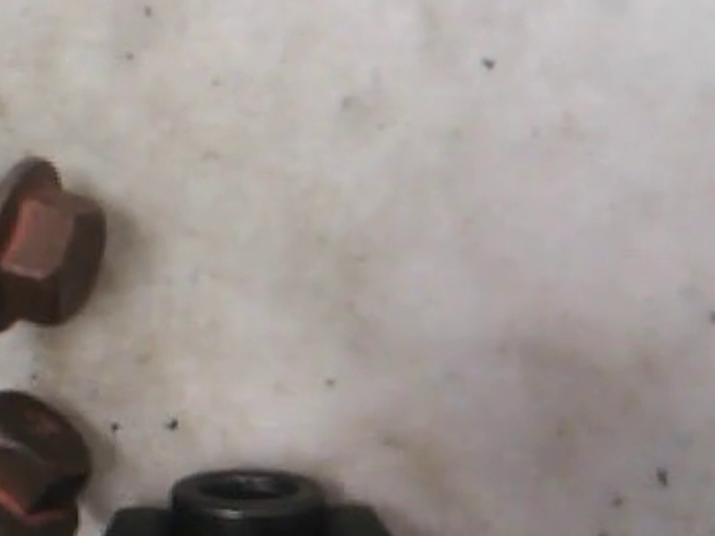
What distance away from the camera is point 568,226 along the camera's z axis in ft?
0.392

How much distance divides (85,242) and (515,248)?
0.049 m

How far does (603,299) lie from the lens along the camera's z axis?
12.0 cm

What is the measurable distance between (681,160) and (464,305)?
0.029 m

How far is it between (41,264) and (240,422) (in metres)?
0.032

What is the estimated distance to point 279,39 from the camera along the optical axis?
0.118 meters

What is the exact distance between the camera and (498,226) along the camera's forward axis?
119mm

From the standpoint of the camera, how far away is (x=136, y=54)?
117 mm

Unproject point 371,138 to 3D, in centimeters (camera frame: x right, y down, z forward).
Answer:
(0.2, -1.5, 11.8)

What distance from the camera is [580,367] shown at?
120 mm

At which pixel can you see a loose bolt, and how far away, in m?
[1, 467], 0.107 m

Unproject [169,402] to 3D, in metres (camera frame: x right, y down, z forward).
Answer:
(-0.023, 0.016, 0.119)

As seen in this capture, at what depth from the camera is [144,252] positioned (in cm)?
11.8

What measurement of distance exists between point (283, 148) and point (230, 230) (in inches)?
0.45

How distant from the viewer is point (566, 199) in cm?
11.9
